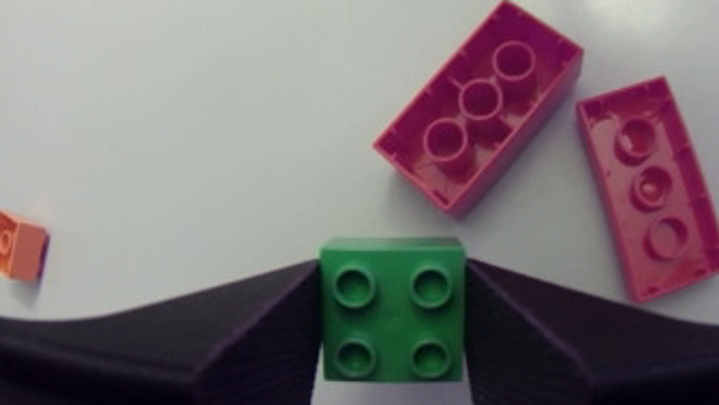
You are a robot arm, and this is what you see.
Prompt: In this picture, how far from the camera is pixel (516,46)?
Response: 0.136 m.

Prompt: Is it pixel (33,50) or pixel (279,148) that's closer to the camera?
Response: Pixel (279,148).

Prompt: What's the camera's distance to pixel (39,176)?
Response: 0.242 m.

